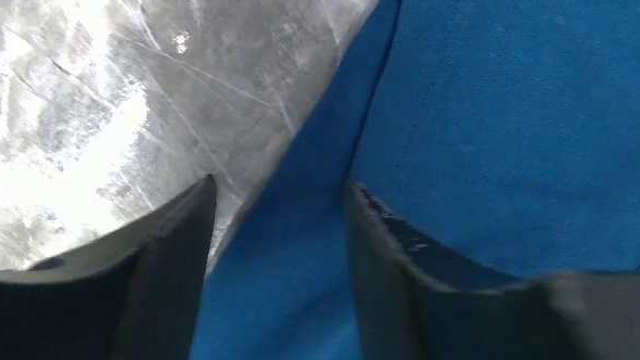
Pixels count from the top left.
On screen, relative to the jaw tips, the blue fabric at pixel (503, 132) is higher.
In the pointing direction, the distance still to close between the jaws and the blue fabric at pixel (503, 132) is 2cm.
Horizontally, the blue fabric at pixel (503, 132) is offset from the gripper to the right.
